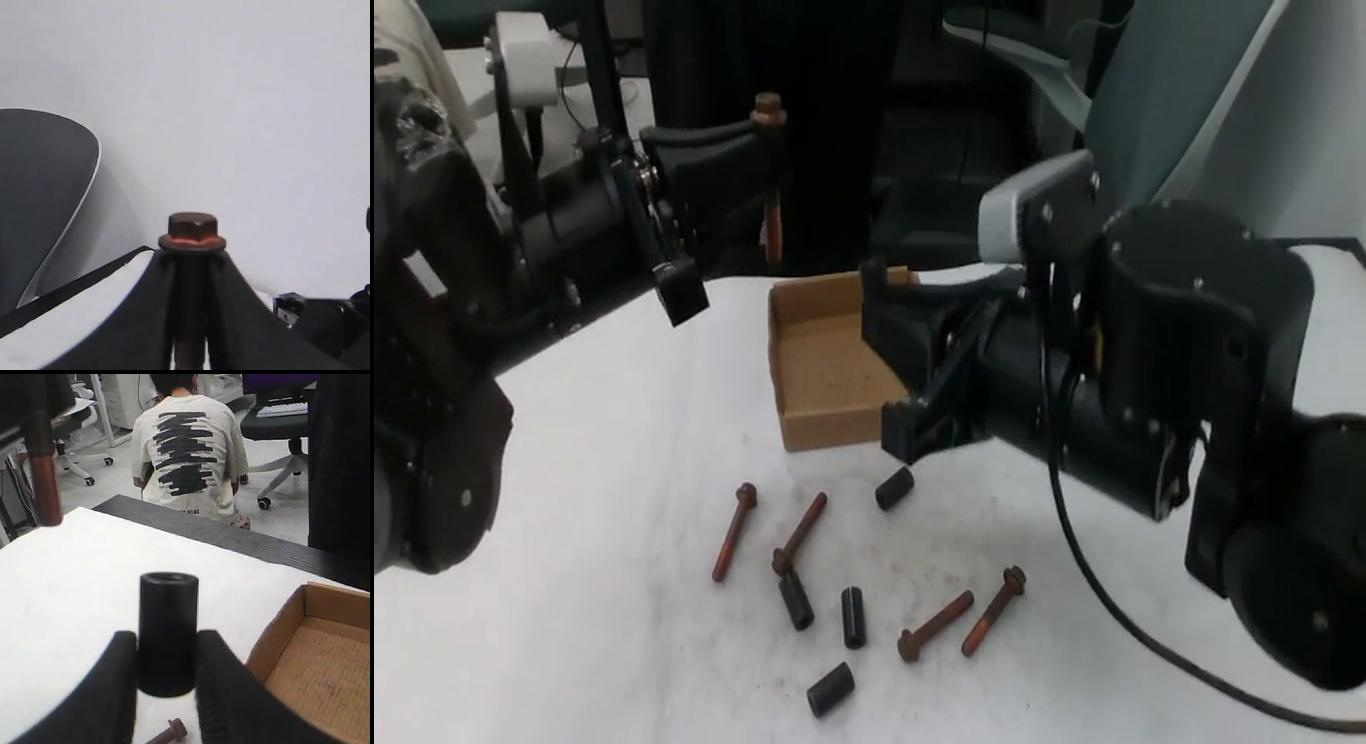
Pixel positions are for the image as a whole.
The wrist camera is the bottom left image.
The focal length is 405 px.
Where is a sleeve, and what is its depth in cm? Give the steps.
Position in the image: (168, 608)
Opposite edges: (165, 698), (169, 572)
Span in the image = √((169 - 165)² + (698 - 572)²) = 126 px
Actual span ≈ 3.5 cm
Depth = focal length · actual span / span in the image = 405 · 3.5 / 126 = 11.2 cm
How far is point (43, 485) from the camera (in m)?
0.144
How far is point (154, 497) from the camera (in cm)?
166.6
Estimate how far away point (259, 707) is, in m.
0.078
